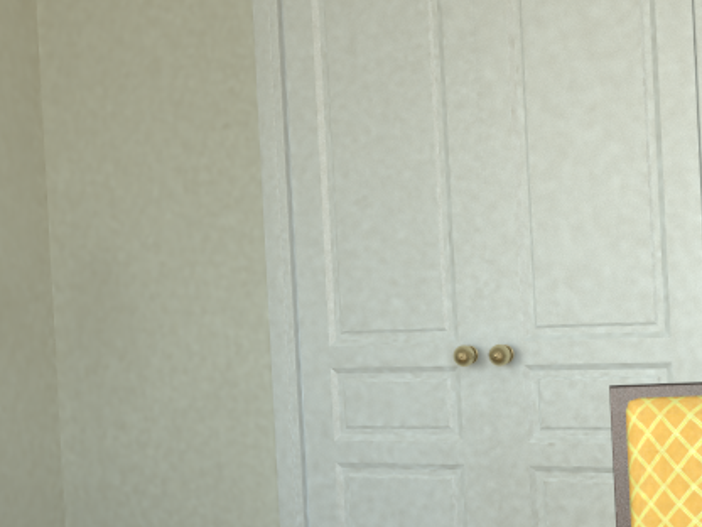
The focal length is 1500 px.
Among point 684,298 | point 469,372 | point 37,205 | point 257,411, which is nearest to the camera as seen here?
point 684,298

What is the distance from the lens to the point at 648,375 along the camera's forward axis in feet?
15.2

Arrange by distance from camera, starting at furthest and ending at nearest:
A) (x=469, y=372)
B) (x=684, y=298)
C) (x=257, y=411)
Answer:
1. (x=257, y=411)
2. (x=469, y=372)
3. (x=684, y=298)

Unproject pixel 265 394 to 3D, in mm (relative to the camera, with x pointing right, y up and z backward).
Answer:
(-300, -460, -5248)

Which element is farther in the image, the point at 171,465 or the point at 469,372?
the point at 171,465

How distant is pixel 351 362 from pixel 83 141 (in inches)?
53.9

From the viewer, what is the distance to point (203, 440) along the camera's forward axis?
17.6ft

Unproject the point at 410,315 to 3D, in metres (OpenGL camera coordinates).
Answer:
(0.20, -0.17, -5.00)

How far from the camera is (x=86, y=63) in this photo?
5.57 meters

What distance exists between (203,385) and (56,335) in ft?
2.24

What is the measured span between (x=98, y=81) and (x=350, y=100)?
1047 mm

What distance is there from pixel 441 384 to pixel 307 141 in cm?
96

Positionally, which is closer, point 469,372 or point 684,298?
point 684,298

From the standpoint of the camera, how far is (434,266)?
496 cm

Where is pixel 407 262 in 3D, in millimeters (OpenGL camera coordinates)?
(188, 2, -5004)

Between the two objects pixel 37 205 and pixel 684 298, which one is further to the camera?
pixel 37 205

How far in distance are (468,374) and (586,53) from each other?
3.58ft

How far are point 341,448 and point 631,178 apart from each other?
1354 millimetres

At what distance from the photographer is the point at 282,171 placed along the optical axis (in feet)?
17.0

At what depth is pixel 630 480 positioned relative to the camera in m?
3.08

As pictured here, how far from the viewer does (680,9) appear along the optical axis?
15.0 ft

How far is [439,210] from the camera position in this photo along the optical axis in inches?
195

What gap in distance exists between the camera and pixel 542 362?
479 centimetres
